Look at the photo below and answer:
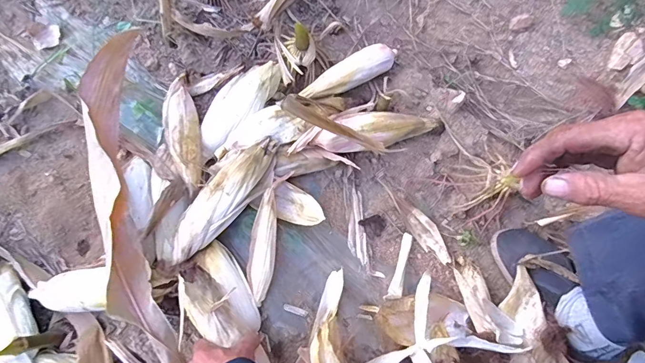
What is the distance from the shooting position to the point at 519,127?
726mm

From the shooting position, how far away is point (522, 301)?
63.2 cm

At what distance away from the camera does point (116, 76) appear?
0.725 m

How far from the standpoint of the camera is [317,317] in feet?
2.208

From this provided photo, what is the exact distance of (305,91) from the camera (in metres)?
0.711

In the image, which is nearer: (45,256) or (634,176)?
(634,176)

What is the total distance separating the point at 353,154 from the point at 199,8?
46.7 cm

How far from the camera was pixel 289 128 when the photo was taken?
69.0 cm

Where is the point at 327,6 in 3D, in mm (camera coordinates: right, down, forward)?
(11, -376, 820)

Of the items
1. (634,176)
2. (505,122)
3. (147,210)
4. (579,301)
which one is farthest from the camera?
(505,122)

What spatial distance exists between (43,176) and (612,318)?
982 millimetres

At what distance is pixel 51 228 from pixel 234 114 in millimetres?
388

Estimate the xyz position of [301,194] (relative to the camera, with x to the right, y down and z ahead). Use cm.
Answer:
(-3.8, 2.3, 67.8)

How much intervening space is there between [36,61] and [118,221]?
451 mm

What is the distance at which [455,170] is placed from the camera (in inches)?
28.44

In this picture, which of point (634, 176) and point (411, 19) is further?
point (411, 19)

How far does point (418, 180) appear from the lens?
28.55 inches

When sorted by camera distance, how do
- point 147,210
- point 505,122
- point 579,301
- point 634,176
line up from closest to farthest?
point 634,176 < point 579,301 < point 147,210 < point 505,122

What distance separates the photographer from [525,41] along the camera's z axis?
0.725 meters

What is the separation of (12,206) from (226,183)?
415 millimetres

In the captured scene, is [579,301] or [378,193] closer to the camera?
[579,301]

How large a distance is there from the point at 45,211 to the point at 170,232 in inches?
9.81

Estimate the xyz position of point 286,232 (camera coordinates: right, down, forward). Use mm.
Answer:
(-66, 94, 704)
